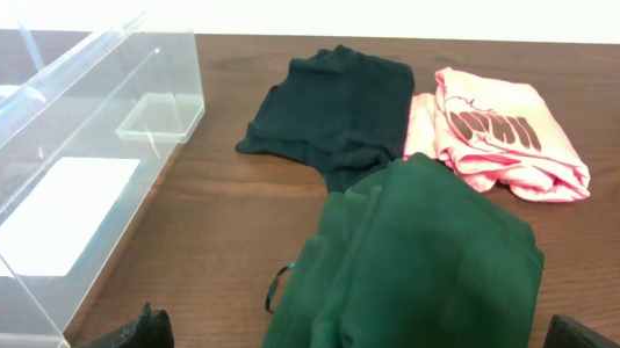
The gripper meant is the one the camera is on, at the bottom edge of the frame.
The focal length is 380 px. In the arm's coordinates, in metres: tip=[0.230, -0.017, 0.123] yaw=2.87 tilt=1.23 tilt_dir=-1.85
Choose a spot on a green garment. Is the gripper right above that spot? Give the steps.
Green garment: at (409, 277)
Going straight down, the gripper lands: below the image
Error right in the image ~ 0.026 m
Error up in the image ~ 0.064 m
Image right, in the arm's axes = (cos(yaw), sin(yaw)) = (cos(2.87), sin(2.87)) = (-0.963, 0.268)
Image up, in the arm's axes = (-sin(yaw), cos(yaw)) = (-0.268, -0.963)
Move = error right * image right + error up * image up = 0.026 * (-0.963, 0.268) + 0.064 * (-0.268, -0.963) = (-0.042, -0.055) m
New position = tip + move = (0.230, -0.017) + (-0.042, -0.055) = (0.188, -0.072) m
Length of the move = sqrt((-0.042)**2 + (-0.055)**2) = 0.069 m
Lined up (within 0.02 m)? 0.069 >= 0.02, so no
